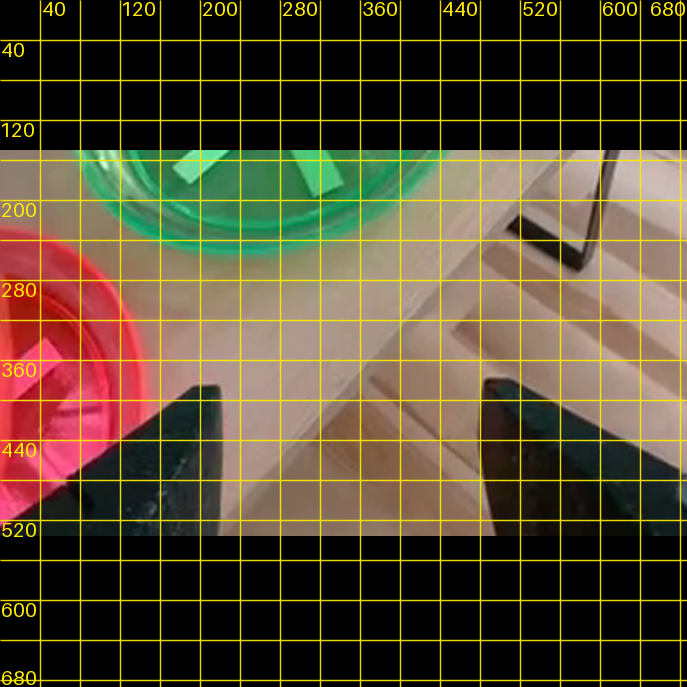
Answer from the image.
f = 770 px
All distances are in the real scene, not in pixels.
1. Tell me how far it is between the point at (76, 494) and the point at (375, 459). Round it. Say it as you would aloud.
thirty-two centimetres
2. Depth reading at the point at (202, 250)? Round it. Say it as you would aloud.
twenty-six centimetres
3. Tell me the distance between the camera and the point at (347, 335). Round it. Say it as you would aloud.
twenty-five centimetres
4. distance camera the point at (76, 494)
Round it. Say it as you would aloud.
seven centimetres
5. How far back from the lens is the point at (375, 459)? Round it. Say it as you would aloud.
thirty-nine centimetres
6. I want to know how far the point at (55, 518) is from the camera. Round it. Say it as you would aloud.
seven centimetres
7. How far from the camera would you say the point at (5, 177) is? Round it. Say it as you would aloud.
thirty centimetres
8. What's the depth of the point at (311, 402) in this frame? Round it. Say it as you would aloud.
twenty-five centimetres
